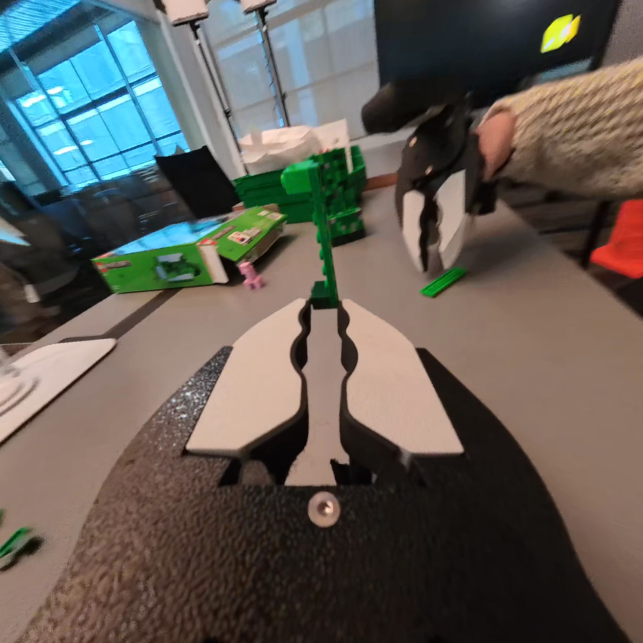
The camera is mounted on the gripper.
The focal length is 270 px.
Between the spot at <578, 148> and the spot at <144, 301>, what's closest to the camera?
The spot at <578, 148> is nearer the lens.
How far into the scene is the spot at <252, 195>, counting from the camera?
71.3 cm or so.
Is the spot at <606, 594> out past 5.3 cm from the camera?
Yes
